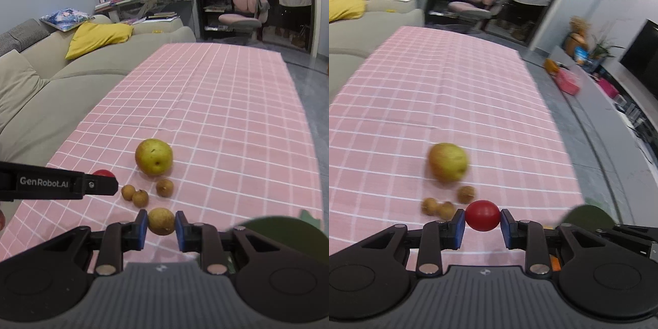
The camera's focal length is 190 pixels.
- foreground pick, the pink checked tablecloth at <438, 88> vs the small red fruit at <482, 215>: the small red fruit
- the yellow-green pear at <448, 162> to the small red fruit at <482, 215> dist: 0.135 meters
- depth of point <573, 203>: 0.385 meters
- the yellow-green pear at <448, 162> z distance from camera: 0.259 meters
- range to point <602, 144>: 1.540 meters
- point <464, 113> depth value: 0.413 meters
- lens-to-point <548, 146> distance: 0.460 meters
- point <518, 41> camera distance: 2.585 meters
